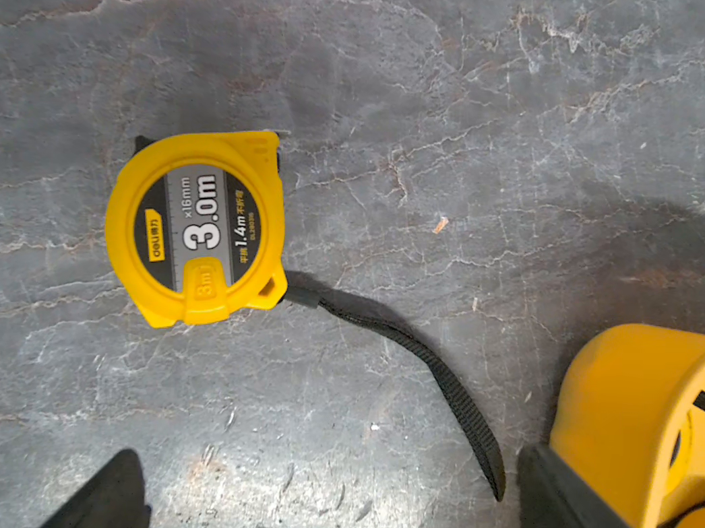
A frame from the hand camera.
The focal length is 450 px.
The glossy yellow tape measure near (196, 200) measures 2.2 inches across.
